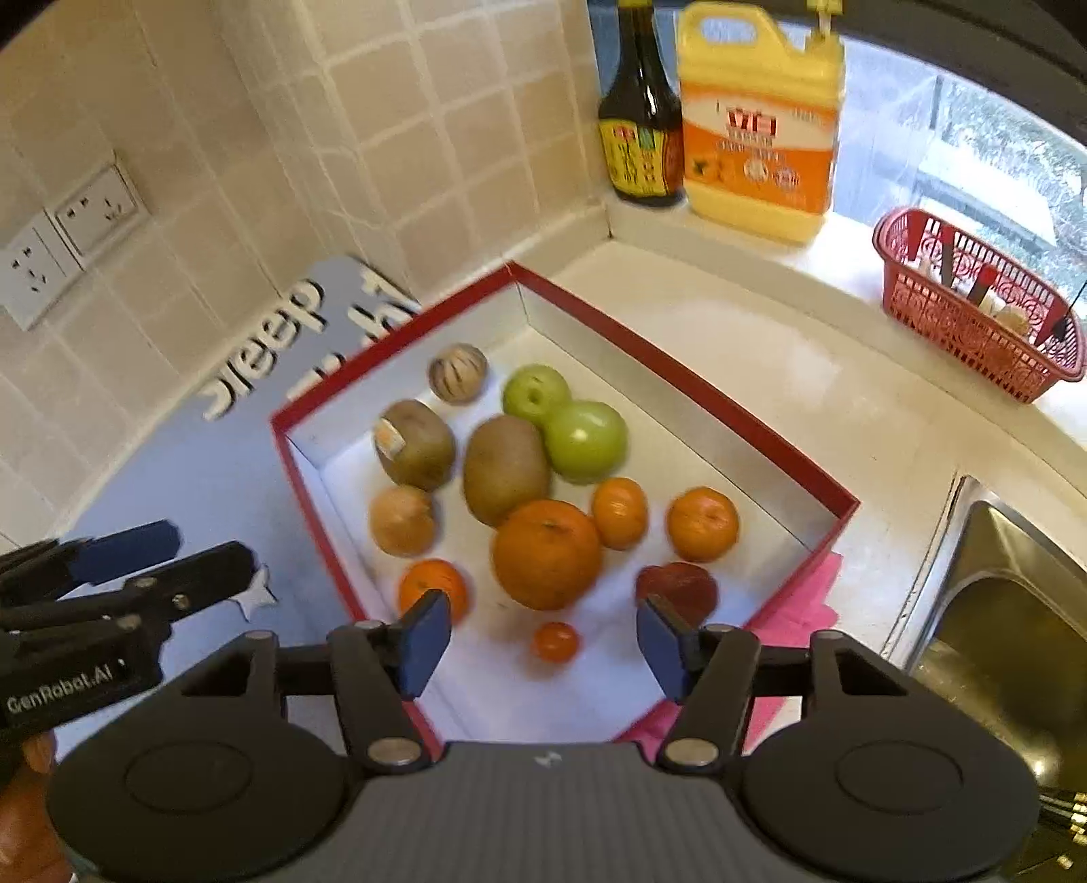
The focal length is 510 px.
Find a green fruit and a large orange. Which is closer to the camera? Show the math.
Green fruit: pixel (583, 433), depth ≈ 29.0 cm
Large orange: pixel (545, 550), depth ≈ 24.4 cm
Comparison: 24.4 < 29.0
Answer: large orange
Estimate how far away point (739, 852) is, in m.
0.038
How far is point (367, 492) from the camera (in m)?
0.351
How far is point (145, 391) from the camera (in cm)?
41.7
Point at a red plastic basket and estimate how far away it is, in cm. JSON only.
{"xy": [907, 231], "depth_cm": 33.7}
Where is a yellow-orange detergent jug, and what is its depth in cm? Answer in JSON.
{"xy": [760, 99], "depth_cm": 29.7}
